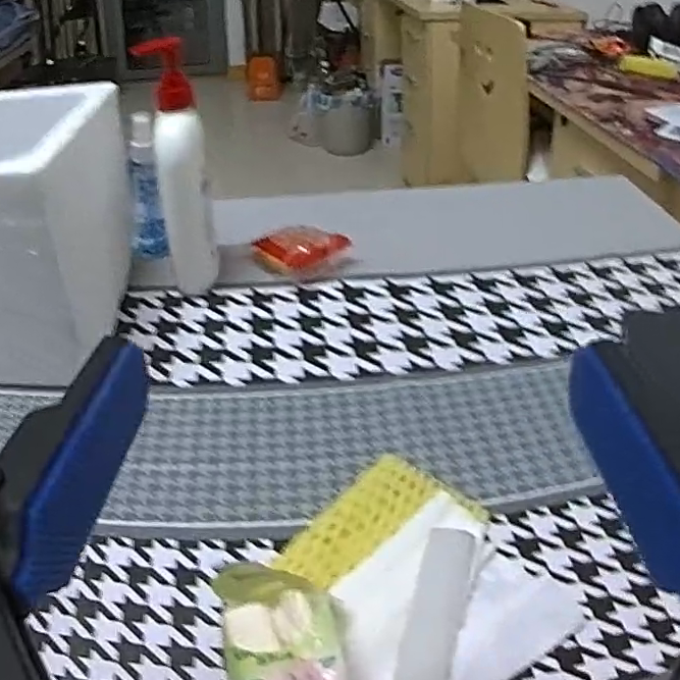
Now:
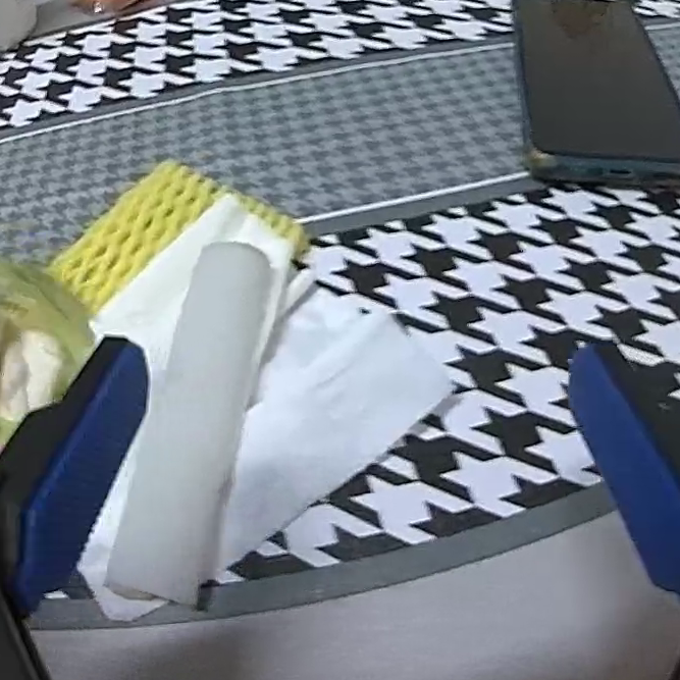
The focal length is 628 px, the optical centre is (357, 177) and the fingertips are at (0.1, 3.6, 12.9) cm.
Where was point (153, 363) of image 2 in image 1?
[402, 601]
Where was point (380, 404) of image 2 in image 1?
[541, 629]
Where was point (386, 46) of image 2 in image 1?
[529, 353]
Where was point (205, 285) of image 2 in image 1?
[434, 556]
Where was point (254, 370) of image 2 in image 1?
[462, 606]
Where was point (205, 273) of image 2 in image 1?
[434, 548]
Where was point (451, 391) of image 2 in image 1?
[581, 620]
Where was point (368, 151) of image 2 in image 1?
[522, 450]
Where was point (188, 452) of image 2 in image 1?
[428, 657]
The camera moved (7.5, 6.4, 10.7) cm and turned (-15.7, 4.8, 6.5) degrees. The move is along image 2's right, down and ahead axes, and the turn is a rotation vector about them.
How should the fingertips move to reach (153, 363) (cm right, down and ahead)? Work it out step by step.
Match in image 1: (402, 601)
Lens distortion: too large to triangulate
Depth by eye: about 17.0 cm
Right of the camera: about -5.9 cm
Down from the camera: about 5.4 cm
From the fingertips = (right, down, depth) - fingertips = (-5.9, 5.4, 17.0) - (0.1, 3.6, 12.9) = (-6.0, 1.8, 4.1) cm
Between the fingers? no
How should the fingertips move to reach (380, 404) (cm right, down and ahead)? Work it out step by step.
Match in image 1: (541, 629)
Lens distortion: too large to triangulate
Depth by eye: about 16.2 cm
Right of the camera: about 0.6 cm
Down from the camera: about 6.1 cm
From the fingertips = (right, down, depth) - fingertips = (0.6, 6.1, 16.2) - (0.1, 3.6, 12.9) = (0.5, 2.5, 3.3) cm
Between the fingers? no
